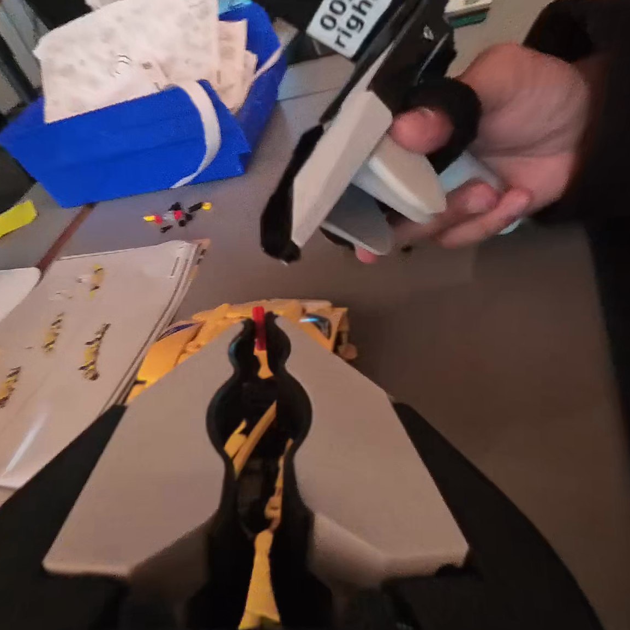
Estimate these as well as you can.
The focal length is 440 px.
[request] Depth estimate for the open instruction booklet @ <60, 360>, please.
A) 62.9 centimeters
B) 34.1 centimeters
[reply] B
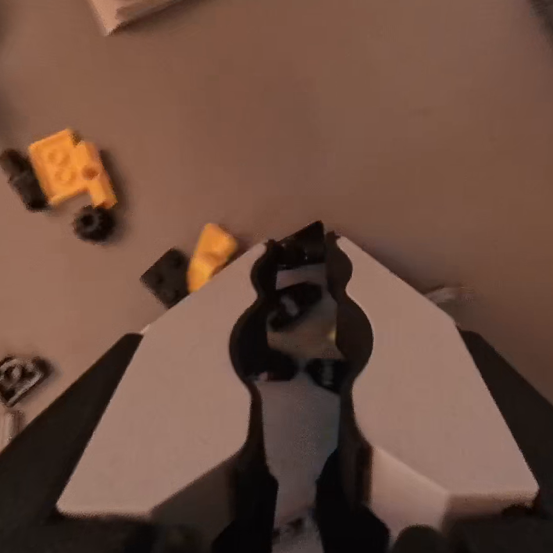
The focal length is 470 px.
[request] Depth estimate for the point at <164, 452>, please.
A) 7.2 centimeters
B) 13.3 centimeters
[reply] A
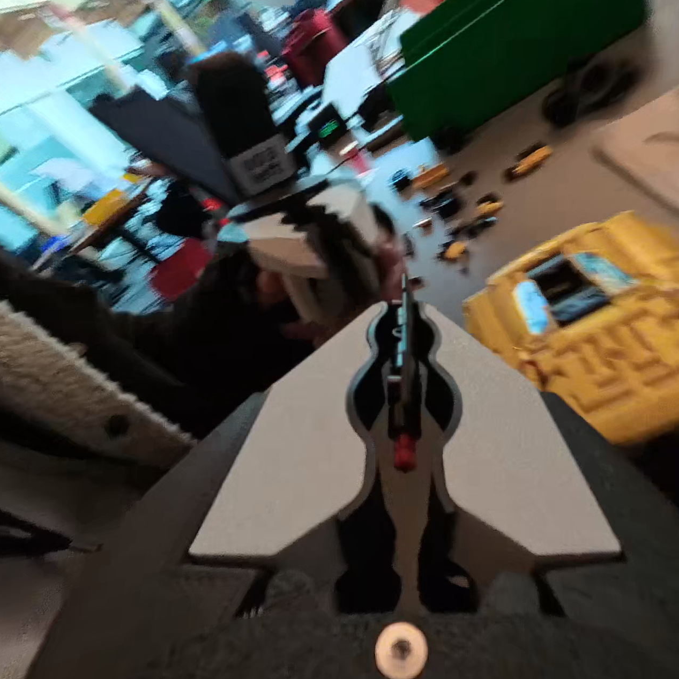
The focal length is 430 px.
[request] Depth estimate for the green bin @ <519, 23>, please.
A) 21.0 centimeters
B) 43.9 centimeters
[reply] B
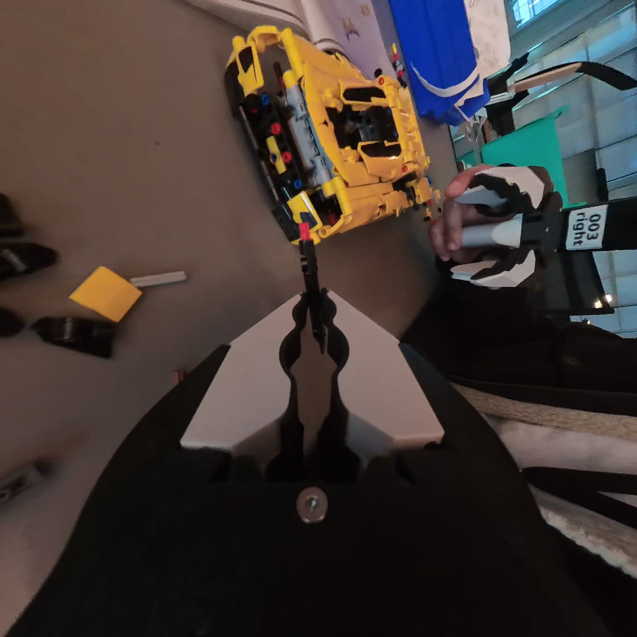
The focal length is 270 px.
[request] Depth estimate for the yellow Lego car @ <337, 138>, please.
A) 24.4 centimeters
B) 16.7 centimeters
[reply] B
